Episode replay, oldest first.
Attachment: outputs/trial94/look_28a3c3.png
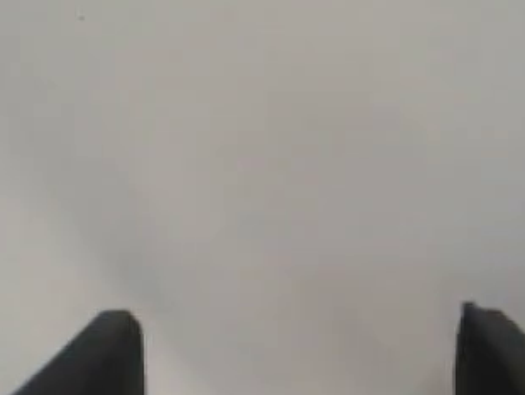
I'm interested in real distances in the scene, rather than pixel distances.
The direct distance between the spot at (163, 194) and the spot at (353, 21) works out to 5 cm.
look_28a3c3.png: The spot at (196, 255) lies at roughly 17 cm from the camera.
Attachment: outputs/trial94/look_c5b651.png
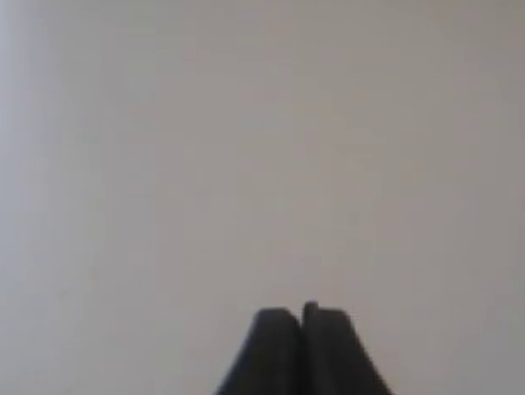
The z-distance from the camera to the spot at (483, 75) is 39 cm.
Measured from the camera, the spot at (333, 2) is 44 cm away.
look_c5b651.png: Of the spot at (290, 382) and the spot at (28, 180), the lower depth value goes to the spot at (290, 382).
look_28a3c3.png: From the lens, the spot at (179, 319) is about 17 cm away.
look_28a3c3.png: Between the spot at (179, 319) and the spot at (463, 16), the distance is 8 cm.
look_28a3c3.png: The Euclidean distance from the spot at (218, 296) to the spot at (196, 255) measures 1 cm.
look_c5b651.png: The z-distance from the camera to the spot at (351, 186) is 33 cm.
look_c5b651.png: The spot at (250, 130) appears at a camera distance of 36 cm.
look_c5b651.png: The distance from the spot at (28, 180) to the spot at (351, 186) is 13 cm.
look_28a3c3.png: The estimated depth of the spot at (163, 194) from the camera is 17 cm.
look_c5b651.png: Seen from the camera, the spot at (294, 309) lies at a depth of 29 cm.
